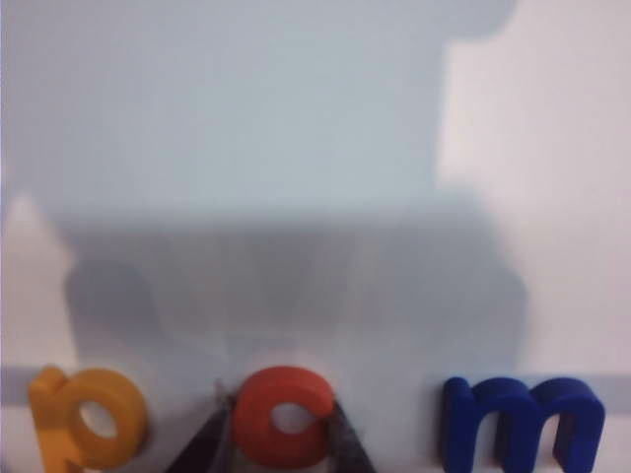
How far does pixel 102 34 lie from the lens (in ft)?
0.26

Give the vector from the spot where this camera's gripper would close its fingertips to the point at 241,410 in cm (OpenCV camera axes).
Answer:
(-0.8, 0.0, 0.0)

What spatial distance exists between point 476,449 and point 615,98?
8.0 centimetres

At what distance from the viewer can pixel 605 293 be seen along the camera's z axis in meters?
0.09

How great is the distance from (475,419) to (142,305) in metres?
0.07

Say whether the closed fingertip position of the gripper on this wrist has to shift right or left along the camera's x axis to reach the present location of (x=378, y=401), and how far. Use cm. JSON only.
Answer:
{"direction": "right", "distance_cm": 2.2}

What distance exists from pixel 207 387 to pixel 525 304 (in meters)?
0.07

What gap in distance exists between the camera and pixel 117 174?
8.6 centimetres

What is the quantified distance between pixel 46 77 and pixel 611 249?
0.11 metres

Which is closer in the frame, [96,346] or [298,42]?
[298,42]

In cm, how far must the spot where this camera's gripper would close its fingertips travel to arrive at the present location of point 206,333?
2.2

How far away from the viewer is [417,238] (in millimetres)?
89

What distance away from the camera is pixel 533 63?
0.08 m

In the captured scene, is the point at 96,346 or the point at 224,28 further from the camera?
the point at 96,346

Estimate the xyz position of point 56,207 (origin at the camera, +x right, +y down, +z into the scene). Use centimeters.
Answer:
(-5.2, -0.5, 8.8)

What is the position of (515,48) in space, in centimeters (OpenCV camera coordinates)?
(3.3, -3.2, 7.8)

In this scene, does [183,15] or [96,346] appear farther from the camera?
[96,346]

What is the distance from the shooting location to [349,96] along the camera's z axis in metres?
0.08

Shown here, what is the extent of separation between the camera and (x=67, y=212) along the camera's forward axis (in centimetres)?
8.9

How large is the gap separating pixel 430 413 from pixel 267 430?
0.121 ft

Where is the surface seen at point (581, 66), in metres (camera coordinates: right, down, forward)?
(0.045, -0.029, 0.078)

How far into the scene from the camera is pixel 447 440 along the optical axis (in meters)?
0.10

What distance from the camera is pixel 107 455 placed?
10.3 centimetres

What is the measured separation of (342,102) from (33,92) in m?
0.06
